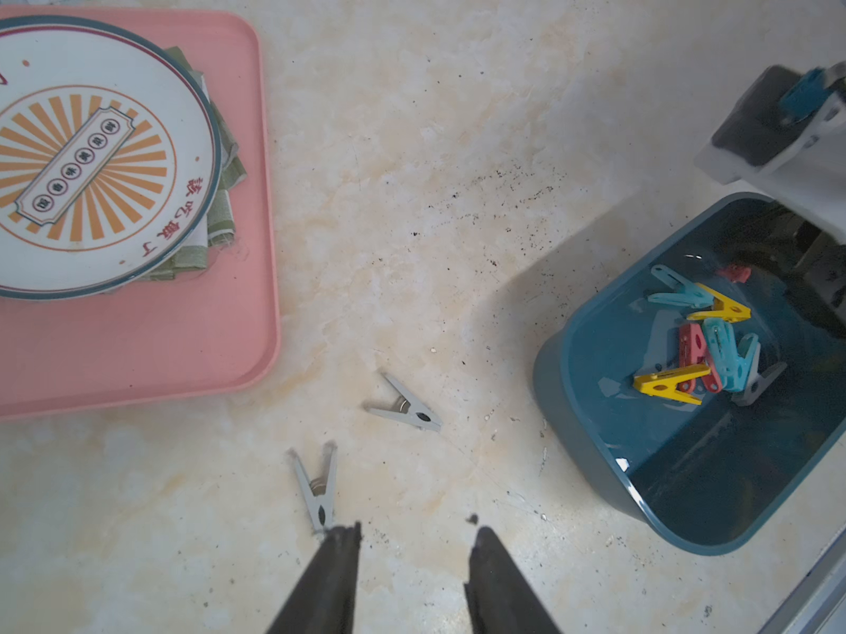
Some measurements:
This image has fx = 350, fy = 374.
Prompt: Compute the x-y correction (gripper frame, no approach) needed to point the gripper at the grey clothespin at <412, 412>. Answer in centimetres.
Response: The sideways and vertical offset from the gripper's axis to the grey clothespin at <412, 412> is 0.9 centimetres to the right and 7.6 centimetres down.

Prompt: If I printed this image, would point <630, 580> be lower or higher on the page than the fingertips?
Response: Point <630, 580> is lower in the image.

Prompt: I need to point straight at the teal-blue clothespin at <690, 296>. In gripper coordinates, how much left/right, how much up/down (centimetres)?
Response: The gripper should go 24.8 centimetres to the right and 2.1 centimetres down.

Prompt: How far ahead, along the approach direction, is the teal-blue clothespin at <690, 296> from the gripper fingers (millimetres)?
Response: Roughly 222 millimetres.

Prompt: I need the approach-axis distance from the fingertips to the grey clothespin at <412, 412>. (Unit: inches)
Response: 5.6 inches.

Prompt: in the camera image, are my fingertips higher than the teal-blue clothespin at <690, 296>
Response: No.

